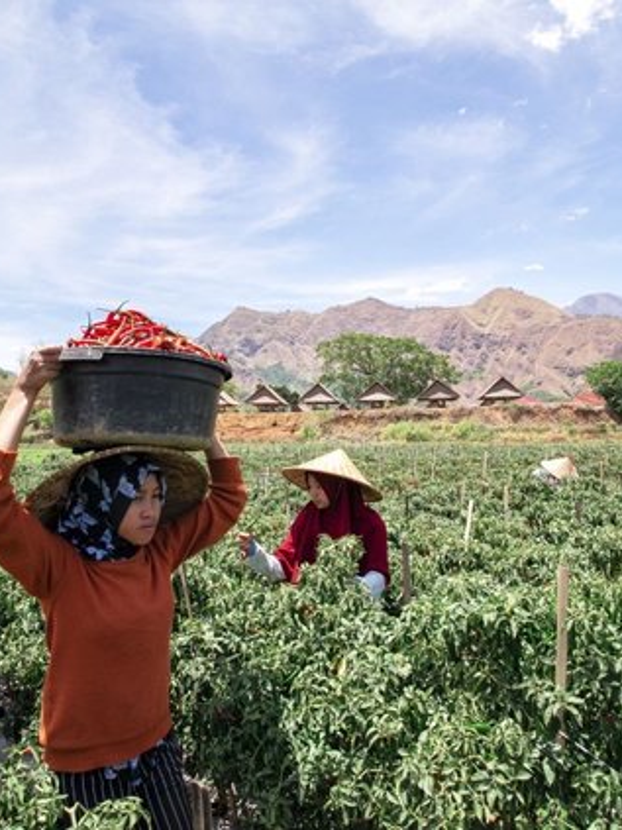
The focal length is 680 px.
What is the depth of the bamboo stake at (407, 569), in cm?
423.4
